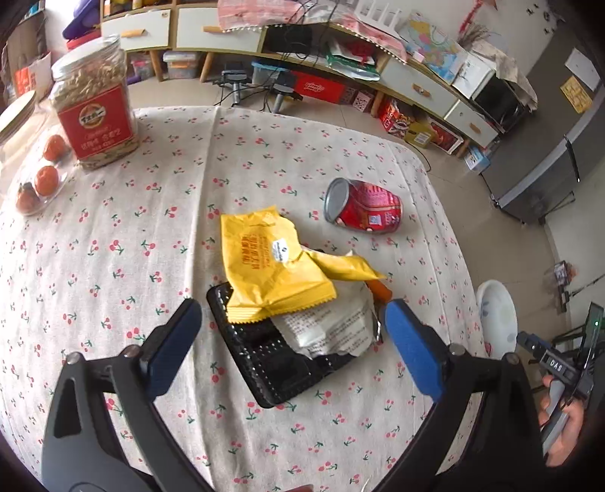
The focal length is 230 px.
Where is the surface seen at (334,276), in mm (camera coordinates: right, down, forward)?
(32, 29, 171)

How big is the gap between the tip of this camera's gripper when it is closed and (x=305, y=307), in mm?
18

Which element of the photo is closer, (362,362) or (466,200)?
(362,362)

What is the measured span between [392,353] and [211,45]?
1121 mm

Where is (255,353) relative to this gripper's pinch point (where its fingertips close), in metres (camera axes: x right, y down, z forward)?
(-0.026, 0.048, 0.020)

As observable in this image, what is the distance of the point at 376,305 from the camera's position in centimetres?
21.7

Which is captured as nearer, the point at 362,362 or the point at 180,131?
the point at 362,362

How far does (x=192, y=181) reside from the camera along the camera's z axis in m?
0.231

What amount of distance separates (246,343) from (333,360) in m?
0.068

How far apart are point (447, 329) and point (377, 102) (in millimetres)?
1139

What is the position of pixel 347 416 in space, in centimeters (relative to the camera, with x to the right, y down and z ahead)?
(5.2, 17.0, 16.8)

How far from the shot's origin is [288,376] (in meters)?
0.147

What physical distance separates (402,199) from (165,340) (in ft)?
1.110

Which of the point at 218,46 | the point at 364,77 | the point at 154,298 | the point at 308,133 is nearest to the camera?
the point at 154,298

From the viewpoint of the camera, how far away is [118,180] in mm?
206

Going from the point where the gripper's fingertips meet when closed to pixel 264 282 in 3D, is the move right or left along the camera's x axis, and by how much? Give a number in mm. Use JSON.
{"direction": "left", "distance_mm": 19}

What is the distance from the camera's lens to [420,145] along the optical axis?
1.083 meters

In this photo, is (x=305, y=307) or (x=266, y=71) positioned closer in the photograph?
(x=305, y=307)

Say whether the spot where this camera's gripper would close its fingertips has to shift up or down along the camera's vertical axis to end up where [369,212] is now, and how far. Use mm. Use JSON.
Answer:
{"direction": "up", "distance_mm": 63}

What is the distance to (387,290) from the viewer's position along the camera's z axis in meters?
0.211

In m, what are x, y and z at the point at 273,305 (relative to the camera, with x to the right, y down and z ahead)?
(-0.012, 0.042, 0.141)

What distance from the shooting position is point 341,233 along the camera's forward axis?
10.24 inches

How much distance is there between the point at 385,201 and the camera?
0.828 feet

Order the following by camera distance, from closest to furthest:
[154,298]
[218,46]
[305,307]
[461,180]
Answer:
[305,307] < [154,298] < [218,46] < [461,180]

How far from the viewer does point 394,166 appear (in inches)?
13.83

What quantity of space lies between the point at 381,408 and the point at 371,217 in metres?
0.208

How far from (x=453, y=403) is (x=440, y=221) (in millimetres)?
370
